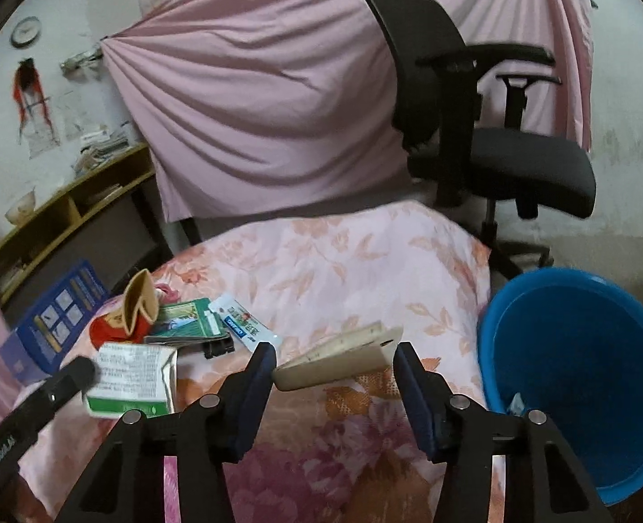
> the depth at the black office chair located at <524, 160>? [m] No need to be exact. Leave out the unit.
0.39
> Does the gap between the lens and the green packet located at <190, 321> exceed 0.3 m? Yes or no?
no
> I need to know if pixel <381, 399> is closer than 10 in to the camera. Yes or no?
yes
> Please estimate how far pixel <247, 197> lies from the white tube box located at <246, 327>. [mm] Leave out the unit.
954
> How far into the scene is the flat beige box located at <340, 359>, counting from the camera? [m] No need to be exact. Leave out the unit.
0.11
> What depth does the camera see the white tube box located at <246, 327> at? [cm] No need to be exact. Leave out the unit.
21
